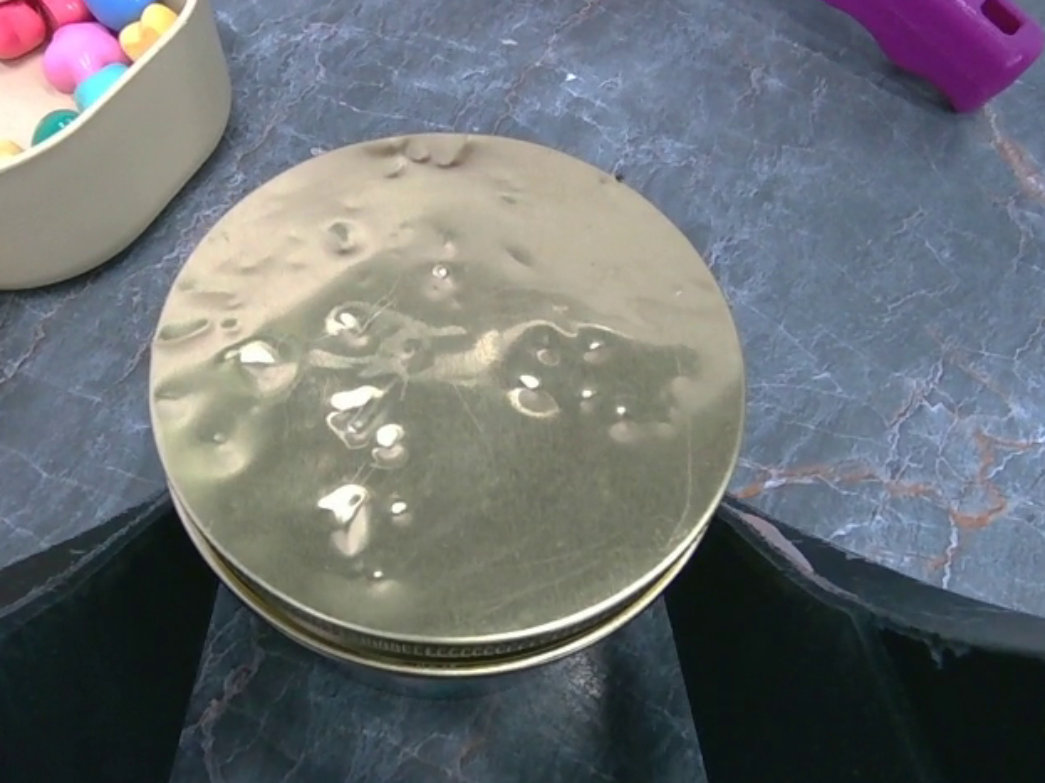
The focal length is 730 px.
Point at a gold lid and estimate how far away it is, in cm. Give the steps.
Pixel: (448, 389)
Edge pixels: (151, 383), (743, 396)
Size in pixels = √((743 - 151)² + (396 - 383)²) = 592 px
Actual size ≈ 7.8 cm
Depth = focal length · actual size / size in pixels = 730 · 7.8 / 592 = 9.6 cm
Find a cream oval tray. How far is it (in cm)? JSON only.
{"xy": [14, 227], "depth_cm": 15.6}
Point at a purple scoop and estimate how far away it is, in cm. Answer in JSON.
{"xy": [956, 34], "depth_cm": 19.8}
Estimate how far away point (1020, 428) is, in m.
0.167
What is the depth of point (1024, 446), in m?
0.165
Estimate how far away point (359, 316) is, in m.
0.098
